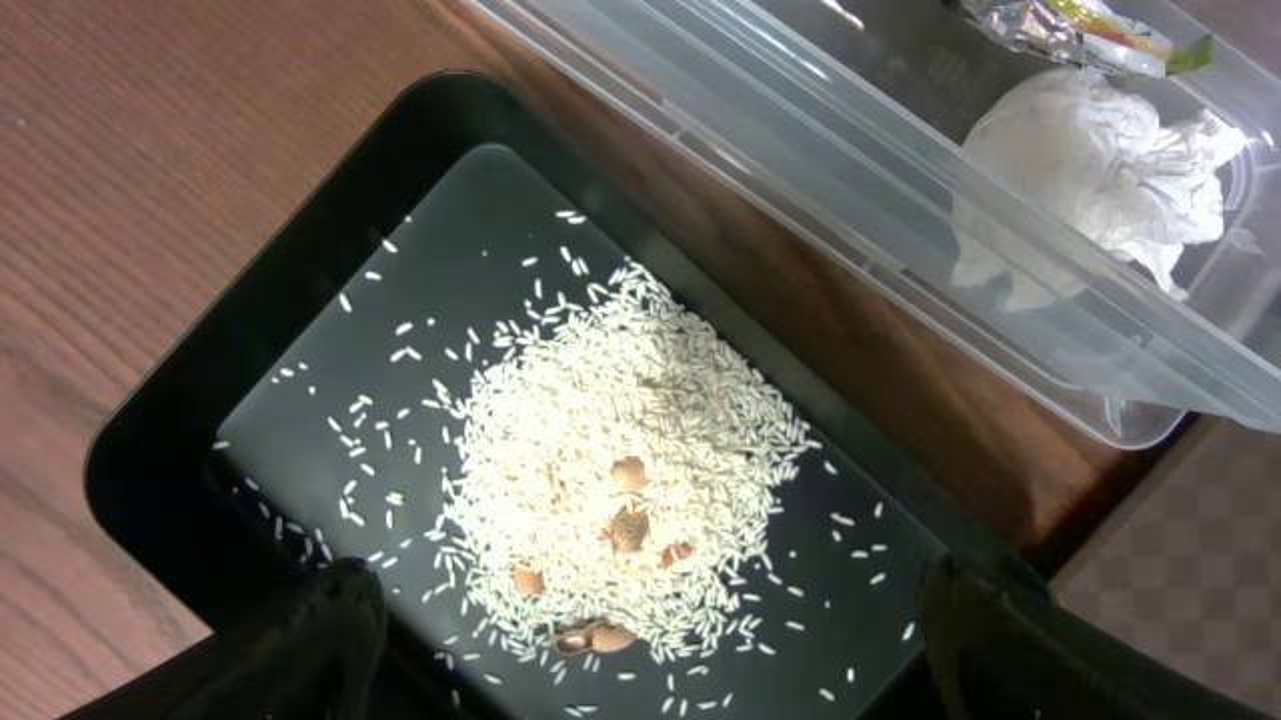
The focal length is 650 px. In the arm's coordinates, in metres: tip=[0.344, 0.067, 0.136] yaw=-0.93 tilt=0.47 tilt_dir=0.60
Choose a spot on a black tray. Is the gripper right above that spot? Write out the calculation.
Black tray: at (461, 163)
Spot straight below the gripper: (634, 458)
Error right in the picture: about -0.065 m
Error up in the picture: about 0.107 m
Picture right, in the arm's axes = (cos(yaw), sin(yaw)) = (cos(-0.93), sin(-0.93)) = (0.598, -0.802)
Picture up, in the arm's axes = (-sin(yaw), cos(yaw)) = (0.802, 0.598)
Move = error right * picture right + error up * picture up = -0.065 * (0.598, -0.802) + 0.107 * (0.802, 0.598) = (0.047, 0.116) m
New position = tip + move = (0.344, 0.067) + (0.047, 0.116) = (0.391, 0.183) m
Distance to move = sqrt(0.047^2 + 0.116^2) = 0.125 m
Lined up (within 0.02 m)? 0.125 >= 0.02, so no
